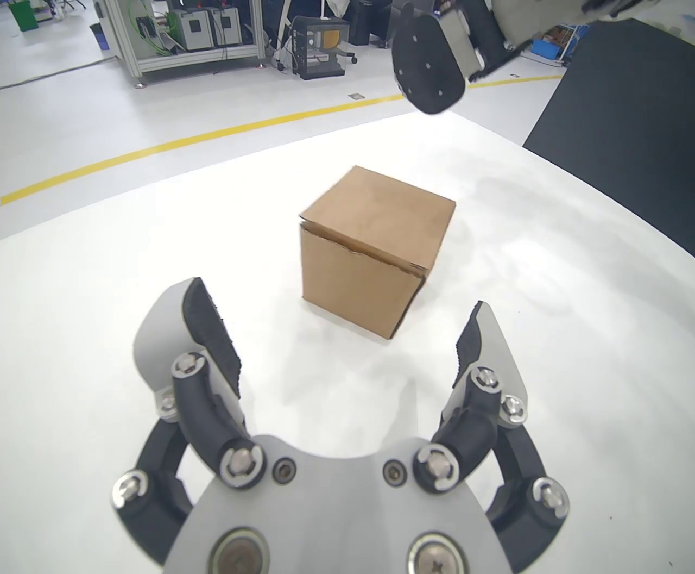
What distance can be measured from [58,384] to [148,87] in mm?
2902

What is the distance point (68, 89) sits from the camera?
1.974 m

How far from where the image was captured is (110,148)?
4.841 ft

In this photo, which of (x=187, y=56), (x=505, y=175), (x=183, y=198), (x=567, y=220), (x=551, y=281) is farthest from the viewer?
(x=187, y=56)

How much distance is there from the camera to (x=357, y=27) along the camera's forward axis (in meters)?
3.119

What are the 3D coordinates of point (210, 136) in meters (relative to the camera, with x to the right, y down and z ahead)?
(-0.821, -0.988, 1.618)

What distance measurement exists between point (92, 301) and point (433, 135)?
49.9cm

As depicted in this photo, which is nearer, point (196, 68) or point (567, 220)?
point (567, 220)

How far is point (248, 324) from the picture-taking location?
0.207 meters

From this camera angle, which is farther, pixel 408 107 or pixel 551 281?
pixel 408 107

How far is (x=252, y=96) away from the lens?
6.628ft

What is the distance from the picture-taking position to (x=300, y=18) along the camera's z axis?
6.701 feet

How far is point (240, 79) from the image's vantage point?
2.229 meters

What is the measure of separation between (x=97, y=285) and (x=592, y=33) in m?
1.195

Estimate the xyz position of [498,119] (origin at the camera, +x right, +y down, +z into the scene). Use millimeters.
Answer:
(1435, -1536, 2241)

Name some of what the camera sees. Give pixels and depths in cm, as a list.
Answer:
- carton [374,251]: 14.7 cm

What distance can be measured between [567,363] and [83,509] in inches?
13.75

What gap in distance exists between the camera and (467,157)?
390mm
